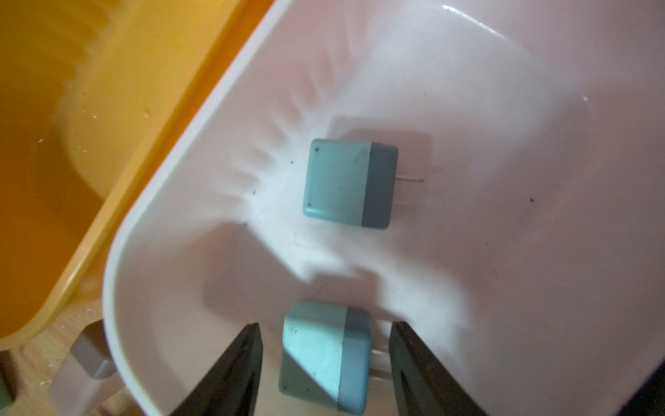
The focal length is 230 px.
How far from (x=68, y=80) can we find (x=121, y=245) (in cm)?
17.6

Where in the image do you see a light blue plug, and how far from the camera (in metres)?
[316,352], 0.117 metres

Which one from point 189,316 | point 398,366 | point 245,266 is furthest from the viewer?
point 245,266

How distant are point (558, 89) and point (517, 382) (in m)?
0.145

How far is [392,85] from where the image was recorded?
14.2 cm

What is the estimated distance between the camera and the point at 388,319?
136 mm

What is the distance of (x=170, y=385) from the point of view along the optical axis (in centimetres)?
9.9

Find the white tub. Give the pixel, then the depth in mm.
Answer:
[504,108], 130 mm

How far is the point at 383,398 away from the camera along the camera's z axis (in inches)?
5.40

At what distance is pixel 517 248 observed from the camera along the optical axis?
4.86 inches

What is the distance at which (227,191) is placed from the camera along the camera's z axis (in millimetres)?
137

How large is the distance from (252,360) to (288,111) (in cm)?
11.3

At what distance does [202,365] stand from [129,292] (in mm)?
47

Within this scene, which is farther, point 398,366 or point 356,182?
point 356,182

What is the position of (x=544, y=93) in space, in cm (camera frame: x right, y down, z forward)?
(11.9, -5.5, 12.6)

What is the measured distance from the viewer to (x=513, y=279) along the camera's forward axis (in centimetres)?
12.3

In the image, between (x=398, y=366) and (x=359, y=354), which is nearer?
(x=398, y=366)

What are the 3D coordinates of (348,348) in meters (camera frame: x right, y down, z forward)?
(0.011, 0.067, 0.114)

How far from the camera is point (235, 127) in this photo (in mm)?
114
